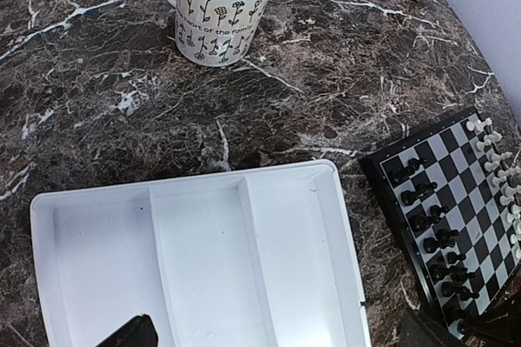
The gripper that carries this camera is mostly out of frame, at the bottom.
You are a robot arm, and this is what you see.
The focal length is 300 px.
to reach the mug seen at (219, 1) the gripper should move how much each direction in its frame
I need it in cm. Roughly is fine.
Looks like 5 centimeters left, 13 centimeters up and 19 centimeters forward.

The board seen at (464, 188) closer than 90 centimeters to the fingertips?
Yes.

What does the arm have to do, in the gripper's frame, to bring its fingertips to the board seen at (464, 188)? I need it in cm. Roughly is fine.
In the gripper frame, the offset from the fingertips to the board seen at (464, 188) is 26 centimeters right, 7 centimeters down and 25 centimeters forward.

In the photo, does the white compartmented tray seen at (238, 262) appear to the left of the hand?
Yes.

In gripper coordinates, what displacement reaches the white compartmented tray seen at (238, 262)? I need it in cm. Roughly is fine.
In the end effector's own frame, reaching the white compartmented tray seen at (238, 262) takes a move of 3 centimeters left, 9 centimeters down and 14 centimeters forward.

